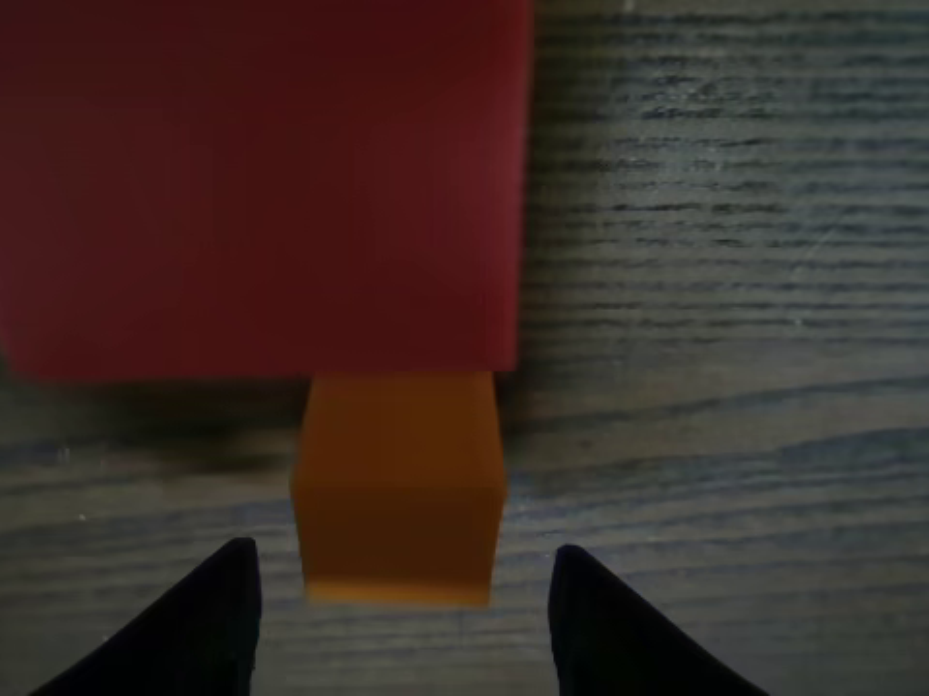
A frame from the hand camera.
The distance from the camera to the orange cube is 7.2 centimetres.
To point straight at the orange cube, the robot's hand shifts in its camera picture up.
